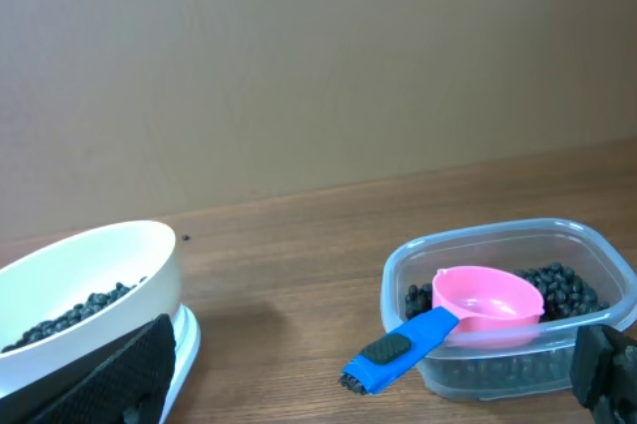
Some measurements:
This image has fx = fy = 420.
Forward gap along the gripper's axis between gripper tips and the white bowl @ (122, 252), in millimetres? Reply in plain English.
Along the tool axis, the white bowl @ (122, 252) sits beyond the tool tip by 266 millimetres.

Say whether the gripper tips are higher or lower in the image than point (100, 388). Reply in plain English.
The gripper tips are higher in the image.

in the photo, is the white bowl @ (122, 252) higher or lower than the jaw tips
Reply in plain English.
In the photo, the white bowl @ (122, 252) appears higher than the jaw tips.

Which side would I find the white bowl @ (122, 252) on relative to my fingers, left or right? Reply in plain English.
To grasp the white bowl @ (122, 252), the jaws have to slide left.

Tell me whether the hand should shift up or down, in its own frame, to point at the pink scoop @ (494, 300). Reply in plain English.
To aim directly at the pink scoop @ (494, 300), the end effector must shift, in its own frame, down.

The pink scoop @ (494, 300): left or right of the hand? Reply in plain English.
The side of the gripper that the pink scoop @ (494, 300) is on is the right.

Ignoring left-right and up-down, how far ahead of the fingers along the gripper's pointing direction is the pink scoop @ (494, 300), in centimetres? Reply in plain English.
Depth-wise, along the approach, the pink scoop @ (494, 300) lies in front of the fingers by 17.1 centimetres.

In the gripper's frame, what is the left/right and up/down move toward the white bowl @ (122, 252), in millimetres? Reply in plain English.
In the gripper's frame, pointing the fingers straight at the white bowl @ (122, 252) calls for a shift of 249 millimetres left and 151 millimetres down.

